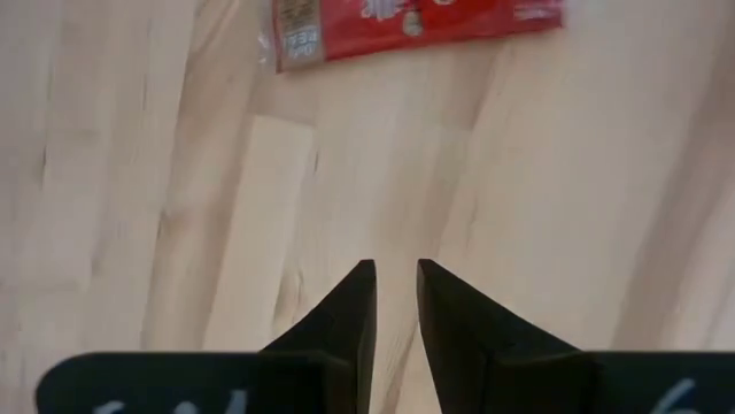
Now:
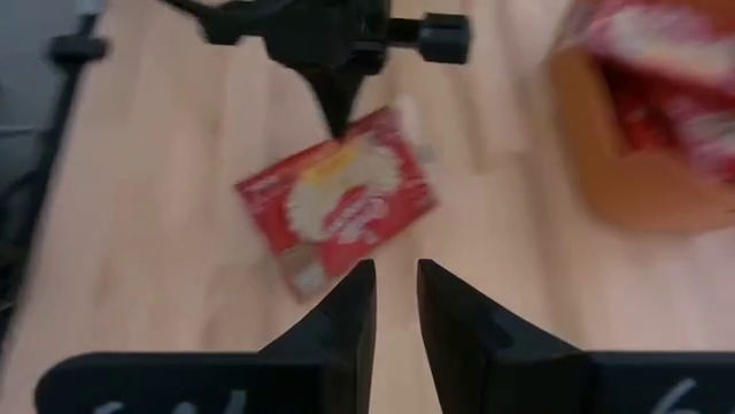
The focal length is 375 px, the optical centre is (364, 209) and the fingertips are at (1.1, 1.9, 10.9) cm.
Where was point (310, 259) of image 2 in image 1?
[308, 11]
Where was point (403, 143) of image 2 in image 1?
out of view
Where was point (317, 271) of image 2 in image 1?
[315, 34]
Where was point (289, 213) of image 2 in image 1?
out of view
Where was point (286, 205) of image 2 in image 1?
out of view
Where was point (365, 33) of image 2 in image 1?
out of view
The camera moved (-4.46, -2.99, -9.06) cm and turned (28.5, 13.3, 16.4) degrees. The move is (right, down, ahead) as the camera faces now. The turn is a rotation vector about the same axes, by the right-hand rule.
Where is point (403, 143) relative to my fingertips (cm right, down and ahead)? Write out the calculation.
Same point in image 1: out of view, so can't triangulate
Depth: about 33.3 cm
Right of the camera = (x - centre x) * depth / focal length = (403 - 364) * 33.3 / 375 = 3.5 cm
Down from the camera = (y - centre y) * depth / focal length = (143 - 209) * 33.3 / 375 = -5.9 cm
From the fingertips = (right, down, depth) - fingertips = (3.5, -5.9, 33.3) - (1.1, 1.9, 10.9) = (2.4, -7.8, 22.4) cm
Is that point where the fingertips would close? no
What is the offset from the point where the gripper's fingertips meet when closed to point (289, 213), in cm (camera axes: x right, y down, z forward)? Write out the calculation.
Same point in image 1: out of view, so can't triangulate
Depth: about 28.8 cm
Right of the camera = (x - centre x) * depth / focal length = (289 - 364) * 28.8 / 375 = -5.8 cm
Down from the camera = (y - centre y) * depth / focal length = (213 - 209) * 28.8 / 375 = 0.3 cm
From the fingertips = (right, down, depth) - fingertips = (-5.8, 0.3, 28.8) - (1.1, 1.9, 10.9) = (-6.9, -1.6, 17.9) cm
Is that point where the fingertips would close? no
